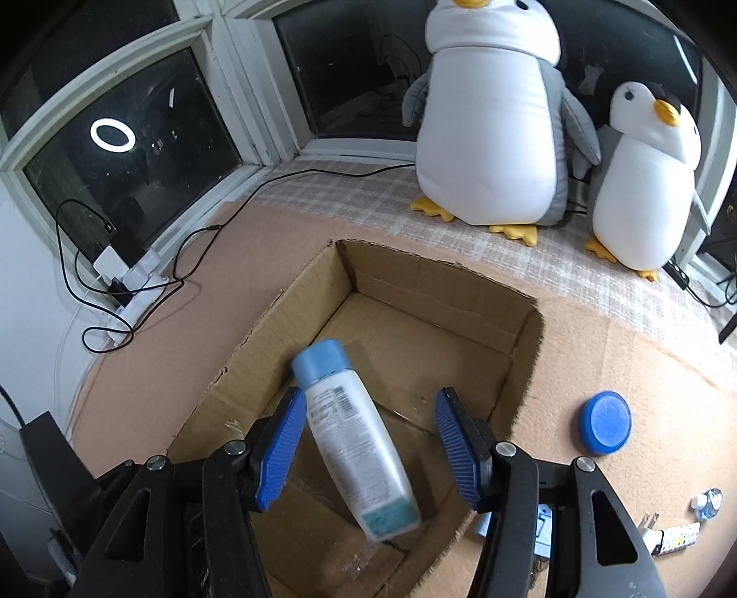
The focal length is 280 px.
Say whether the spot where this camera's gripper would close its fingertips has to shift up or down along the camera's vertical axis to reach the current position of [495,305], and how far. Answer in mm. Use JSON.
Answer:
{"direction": "up", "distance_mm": 47}

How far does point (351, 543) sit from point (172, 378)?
25.1 cm

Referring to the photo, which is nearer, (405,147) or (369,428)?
(369,428)

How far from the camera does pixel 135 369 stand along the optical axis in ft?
0.912

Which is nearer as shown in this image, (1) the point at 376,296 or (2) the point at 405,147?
(1) the point at 376,296

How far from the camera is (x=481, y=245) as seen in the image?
0.907ft

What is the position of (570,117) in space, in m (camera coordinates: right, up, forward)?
(0.187, 0.190, 0.164)

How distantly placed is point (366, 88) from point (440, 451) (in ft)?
1.818

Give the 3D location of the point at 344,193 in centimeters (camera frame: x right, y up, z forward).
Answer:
(-3.7, 18.1, 37.9)

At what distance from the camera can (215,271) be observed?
34.0 centimetres

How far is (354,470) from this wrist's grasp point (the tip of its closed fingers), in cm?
6.3

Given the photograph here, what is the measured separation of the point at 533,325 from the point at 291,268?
0.251 metres

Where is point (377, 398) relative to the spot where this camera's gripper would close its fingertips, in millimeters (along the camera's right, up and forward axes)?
(4, -21, 74)

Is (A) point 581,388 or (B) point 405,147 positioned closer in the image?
(A) point 581,388

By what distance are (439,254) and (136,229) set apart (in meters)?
0.495

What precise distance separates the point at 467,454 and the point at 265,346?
0.546ft

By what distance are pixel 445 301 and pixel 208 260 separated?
33.7cm

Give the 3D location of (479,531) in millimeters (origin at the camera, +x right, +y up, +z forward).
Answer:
(69, -133, 133)

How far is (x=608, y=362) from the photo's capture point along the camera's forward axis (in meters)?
0.179

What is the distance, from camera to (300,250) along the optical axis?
0.322 meters

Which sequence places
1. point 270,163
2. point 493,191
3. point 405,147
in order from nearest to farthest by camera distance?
point 493,191 < point 405,147 < point 270,163

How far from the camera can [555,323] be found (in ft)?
0.693

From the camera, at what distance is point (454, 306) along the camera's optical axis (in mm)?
207

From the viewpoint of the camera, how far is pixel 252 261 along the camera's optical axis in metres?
0.331

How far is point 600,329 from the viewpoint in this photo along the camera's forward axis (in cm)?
19.7

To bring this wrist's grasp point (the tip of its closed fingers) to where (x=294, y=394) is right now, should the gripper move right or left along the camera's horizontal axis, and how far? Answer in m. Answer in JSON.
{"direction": "left", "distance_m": 0.031}

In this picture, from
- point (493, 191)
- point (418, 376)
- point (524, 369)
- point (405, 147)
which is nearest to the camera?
point (524, 369)
